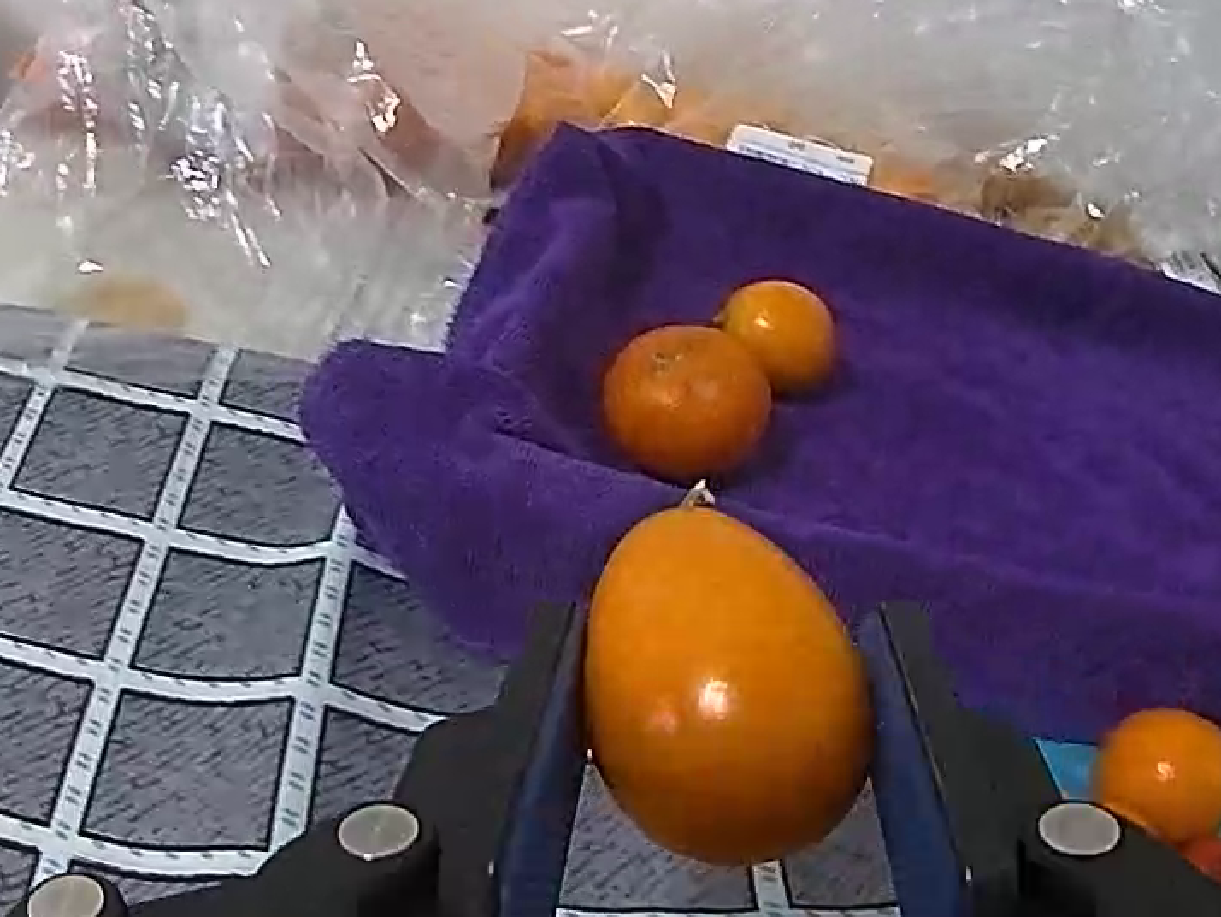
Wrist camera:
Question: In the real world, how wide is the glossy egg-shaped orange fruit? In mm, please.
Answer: 28 millimetres

